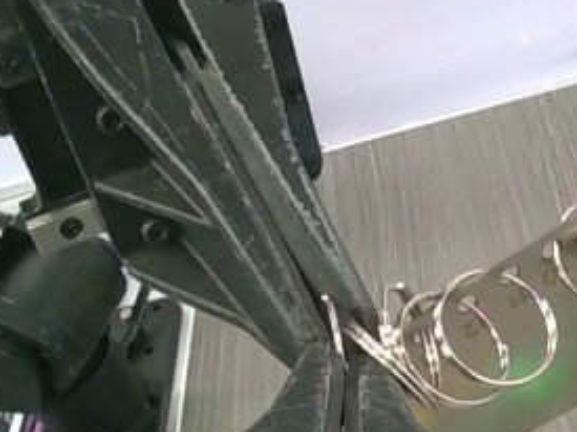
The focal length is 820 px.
1. How far away from the viewer does the spot at pixel x=454, y=131 sit?
A: 632mm B: 233mm C: 384mm
A: 632mm
2. how far away is the spot at pixel x=561, y=149 from the camera in this shot
A: 384mm B: 258mm C: 851mm D: 572mm
D: 572mm
3. How far away from the viewer does the spot at pixel x=380, y=258 sit?
A: 551mm B: 270mm
A: 551mm
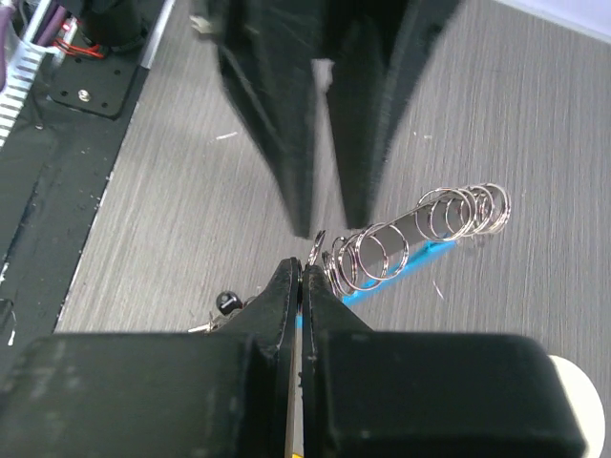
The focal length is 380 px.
4. How far away from the viewer does the spot at pixel x=350, y=98 sit?
A: 564mm B: 286mm C: 145mm
C: 145mm
5. how far away is the spot at pixel x=335, y=58 from the camera in this shot
A: 153mm B: 287mm
A: 153mm
6. How far away from the viewer does the spot at pixel x=359, y=178 sit?
A: 149mm B: 73mm
A: 149mm
